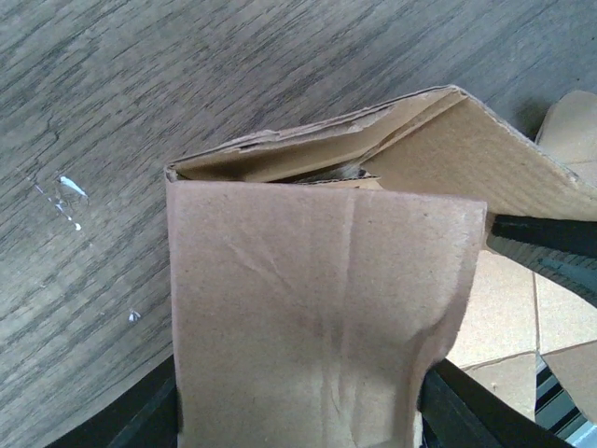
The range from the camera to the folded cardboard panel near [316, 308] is 69 mm.
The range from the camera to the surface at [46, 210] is 152 mm.
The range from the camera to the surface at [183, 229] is 64 mm.
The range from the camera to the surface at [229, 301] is 67 mm.
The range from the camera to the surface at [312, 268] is 67 mm.
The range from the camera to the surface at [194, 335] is 67 mm.
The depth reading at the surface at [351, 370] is 72 mm.
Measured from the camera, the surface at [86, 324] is 166 mm away.
